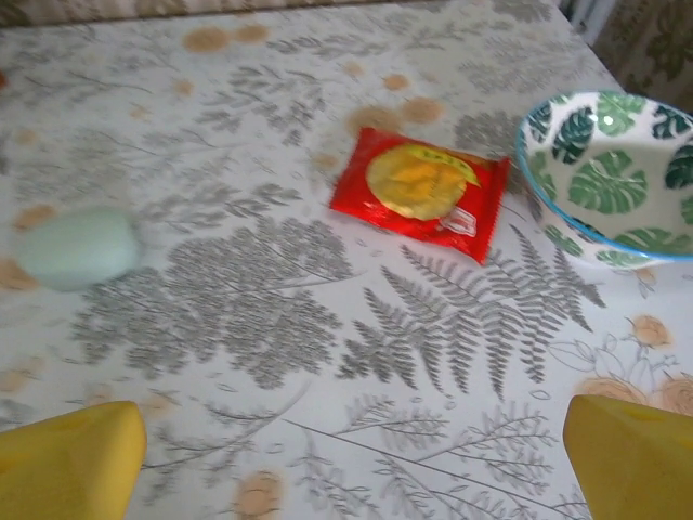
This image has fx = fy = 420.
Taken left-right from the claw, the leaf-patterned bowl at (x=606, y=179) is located 16.6 cm to the right.
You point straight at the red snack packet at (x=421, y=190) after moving 4.5 cm to the right and 0.0 cm up.
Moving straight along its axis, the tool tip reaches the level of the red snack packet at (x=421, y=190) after 18.5 cm.
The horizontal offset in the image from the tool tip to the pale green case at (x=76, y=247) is 14.7 cm to the left.
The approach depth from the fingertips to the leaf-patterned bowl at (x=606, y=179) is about 19.5 cm.
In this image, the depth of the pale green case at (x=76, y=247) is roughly 22.5 cm.
